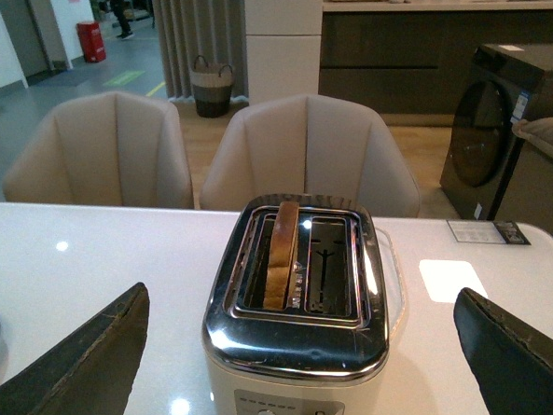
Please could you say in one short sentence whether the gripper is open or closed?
The gripper is open.
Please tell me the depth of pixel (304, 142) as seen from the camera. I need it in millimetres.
914
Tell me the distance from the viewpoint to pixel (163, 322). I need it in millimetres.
536
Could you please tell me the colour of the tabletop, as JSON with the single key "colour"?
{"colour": "white"}
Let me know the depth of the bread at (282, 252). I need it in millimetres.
338
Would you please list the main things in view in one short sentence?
I can see a toaster with a slice of bread in it, a table, two chairs, a basket, a washing machine and the gripper's fingers.
